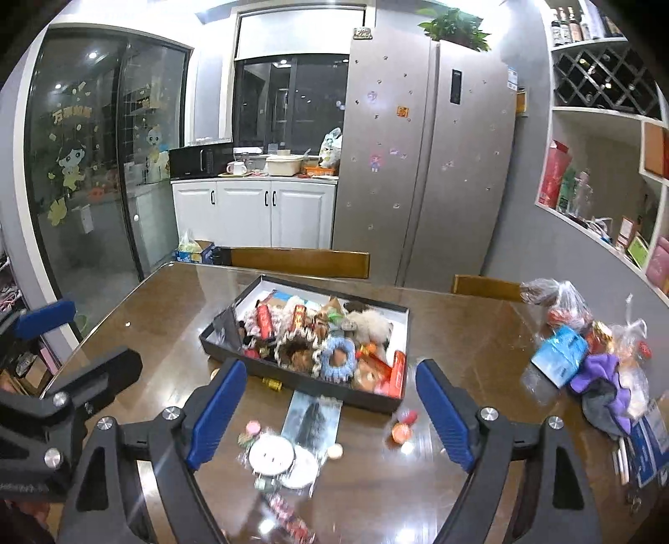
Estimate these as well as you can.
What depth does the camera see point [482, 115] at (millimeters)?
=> Maybe 898 mm.
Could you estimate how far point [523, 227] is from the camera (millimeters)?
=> 995 mm from the camera.
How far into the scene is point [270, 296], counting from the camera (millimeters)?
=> Close to 521 mm.
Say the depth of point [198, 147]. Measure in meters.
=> Maybe 1.51 m.
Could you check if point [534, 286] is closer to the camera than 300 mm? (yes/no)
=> no
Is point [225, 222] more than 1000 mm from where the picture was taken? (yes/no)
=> yes
